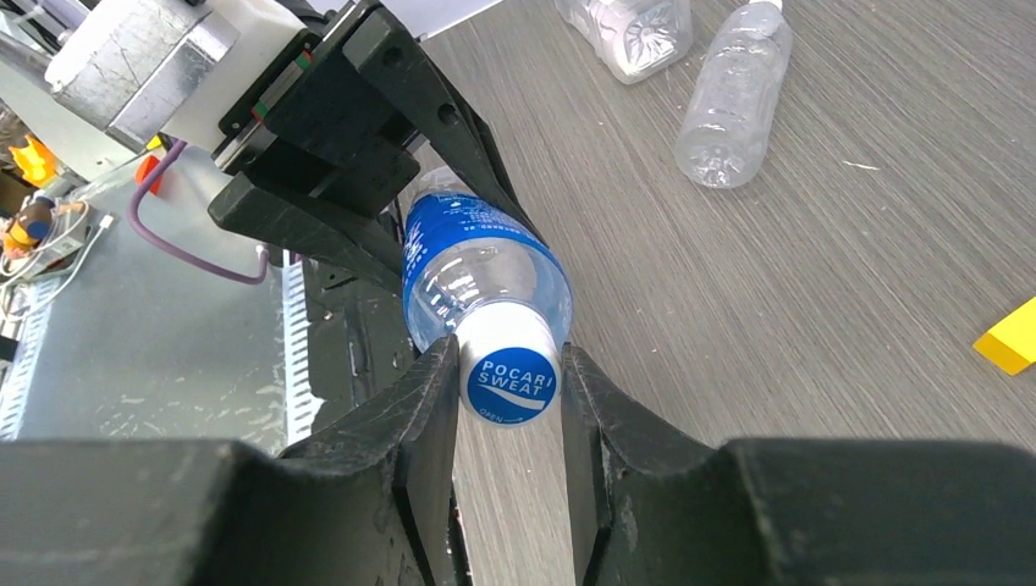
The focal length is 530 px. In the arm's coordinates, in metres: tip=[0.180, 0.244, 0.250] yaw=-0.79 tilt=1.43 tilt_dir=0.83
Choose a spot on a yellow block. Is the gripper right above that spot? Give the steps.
Yellow block: pixel (1004, 344)
Going straight down, the gripper lands at: (510, 354)
Offset right in the image: about 0.225 m
Offset up in the image: about 0.067 m
Image right, in the arm's axes = (cos(yaw), sin(yaw)) = (cos(-0.79), sin(-0.79)) = (0.704, -0.710)
Image up, in the arm's axes = (-sin(yaw), cos(yaw)) = (0.710, 0.704)
Move = offset right * image right + offset up * image up = 0.225 * (0.704, -0.710) + 0.067 * (0.710, 0.704) = (0.206, -0.113) m
New position = tip + move = (0.180, 0.244) + (0.206, -0.113) = (0.386, 0.131) m
Length of the move = sqrt(0.206^2 + (-0.113)^2) = 0.235 m
Lined up (within 0.02 m)? 0.235 >= 0.02, so no
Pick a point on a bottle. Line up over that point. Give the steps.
Bottle: pixel (486, 292)
Going straight down, the gripper lands at: (510, 354)
Offset right in the image: about -0.008 m
Offset up in the image: about 0.022 m
Image right, in the arm's axes = (cos(yaw), sin(yaw)) = (cos(-0.79), sin(-0.79)) = (0.704, -0.710)
Image up, in the arm's axes = (-sin(yaw), cos(yaw)) = (0.710, 0.704)
Move = offset right * image right + offset up * image up = -0.008 * (0.704, -0.710) + 0.022 * (0.710, 0.704) = (0.010, 0.021) m
New position = tip + move = (0.180, 0.244) + (0.010, 0.021) = (0.190, 0.265) m
Length of the move = sqrt(0.010^2 + 0.021^2) = 0.023 m
Lined up already (within 0.02 m)? 0.023 >= 0.02, so no
